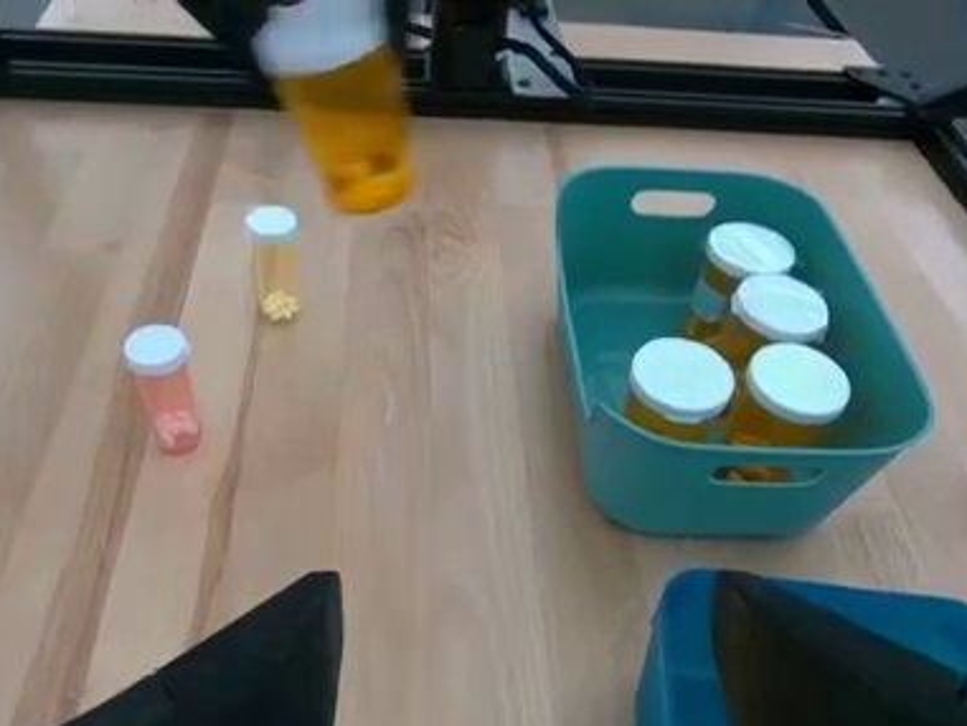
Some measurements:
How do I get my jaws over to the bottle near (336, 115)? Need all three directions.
left by 50 millimeters / up by 68 millimeters / forward by 217 millimeters

